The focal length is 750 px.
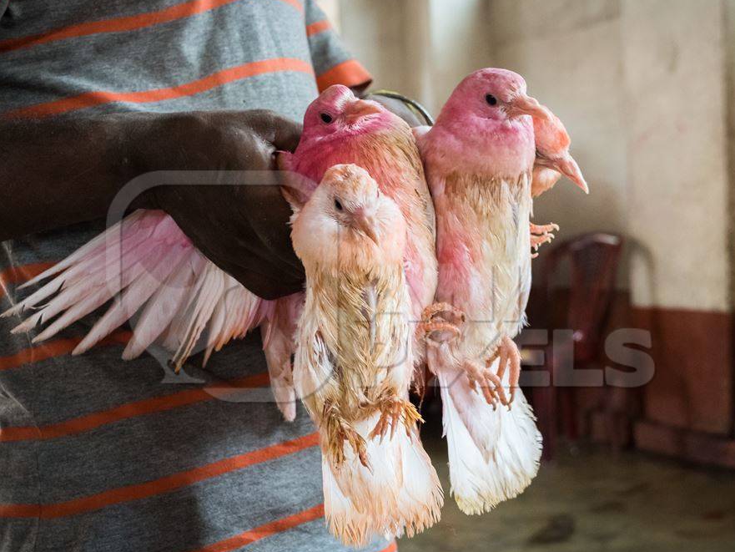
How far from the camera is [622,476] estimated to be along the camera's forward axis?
3.28m

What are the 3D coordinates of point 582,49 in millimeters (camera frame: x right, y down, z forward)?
(1105, -1161, 3848)

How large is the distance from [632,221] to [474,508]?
10.5 feet

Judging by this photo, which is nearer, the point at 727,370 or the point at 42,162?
the point at 42,162

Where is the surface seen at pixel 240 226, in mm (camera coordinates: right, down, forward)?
(-95, -37, 565)

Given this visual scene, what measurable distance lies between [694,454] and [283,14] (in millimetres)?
3092

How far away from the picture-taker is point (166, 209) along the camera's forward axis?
23.5 inches

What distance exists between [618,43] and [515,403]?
11.4 ft

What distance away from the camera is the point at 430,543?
2.76 meters

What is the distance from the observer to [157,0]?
74 centimetres

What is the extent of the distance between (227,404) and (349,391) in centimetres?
27

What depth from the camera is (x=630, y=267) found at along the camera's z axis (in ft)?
11.7

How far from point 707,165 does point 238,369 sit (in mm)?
2942

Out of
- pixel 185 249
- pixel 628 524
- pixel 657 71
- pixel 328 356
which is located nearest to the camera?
pixel 328 356

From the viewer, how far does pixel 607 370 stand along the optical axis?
267cm

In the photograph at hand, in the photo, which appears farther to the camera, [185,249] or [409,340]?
[185,249]

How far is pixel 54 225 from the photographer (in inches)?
24.8

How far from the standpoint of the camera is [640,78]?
3.35 metres

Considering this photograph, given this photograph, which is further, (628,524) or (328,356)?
(628,524)

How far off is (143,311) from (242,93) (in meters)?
0.25

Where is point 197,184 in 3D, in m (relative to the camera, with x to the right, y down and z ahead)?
(-0.13, -0.07, 0.56)

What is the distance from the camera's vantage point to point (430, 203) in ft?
1.87

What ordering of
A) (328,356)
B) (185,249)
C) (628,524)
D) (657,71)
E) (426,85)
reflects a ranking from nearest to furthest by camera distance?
(328,356) → (185,249) → (628,524) → (657,71) → (426,85)
